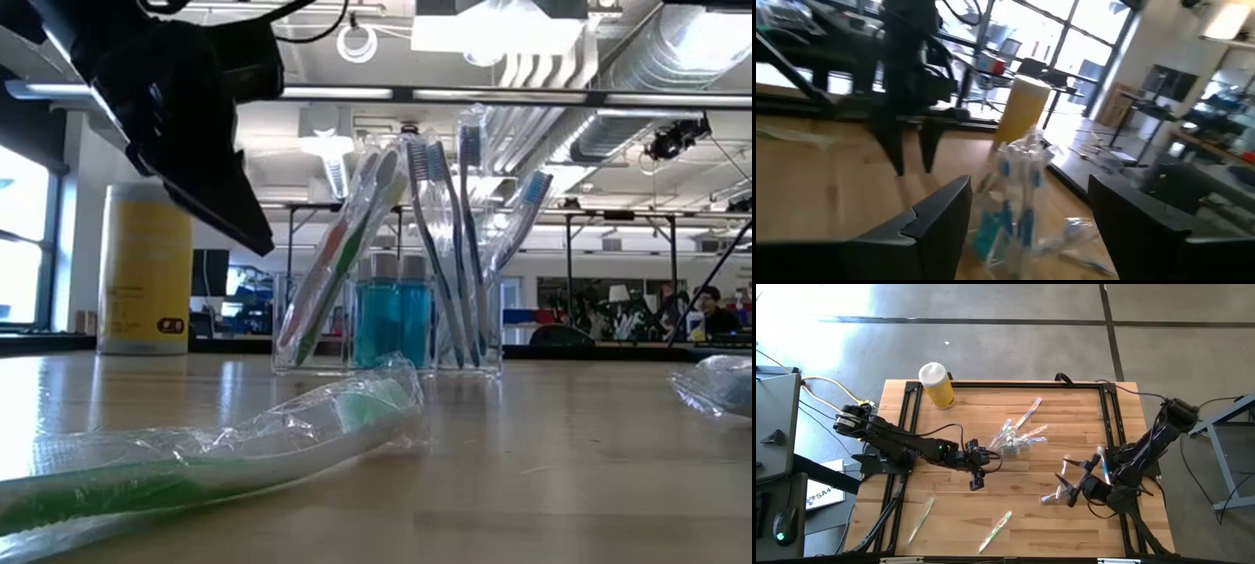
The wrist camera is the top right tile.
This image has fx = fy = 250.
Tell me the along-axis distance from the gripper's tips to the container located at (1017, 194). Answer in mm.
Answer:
Something like 155 millimeters.
